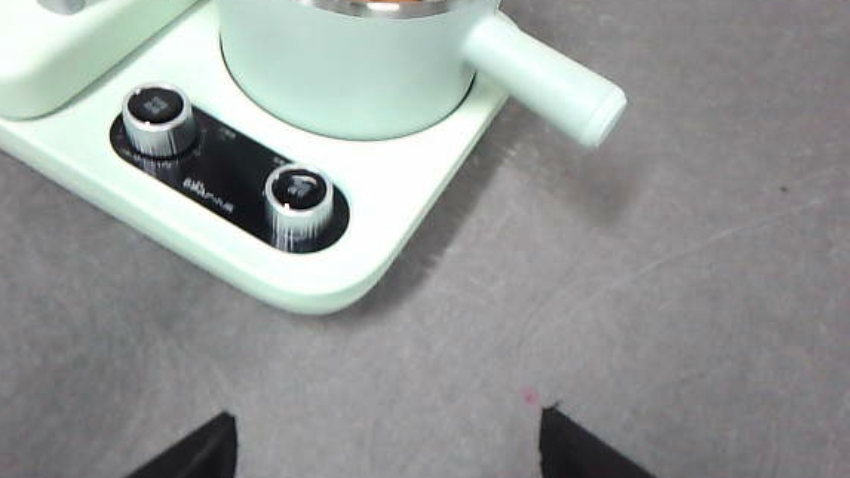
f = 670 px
How far does the hand need to go straight ahead to be even with the pot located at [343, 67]? A rough figure will do. Spell it out.
twenty-four centimetres
In which direction and by how much should the end effector translate sideways to align with the pot? A rough figure will do. Spell it out.
left by two centimetres
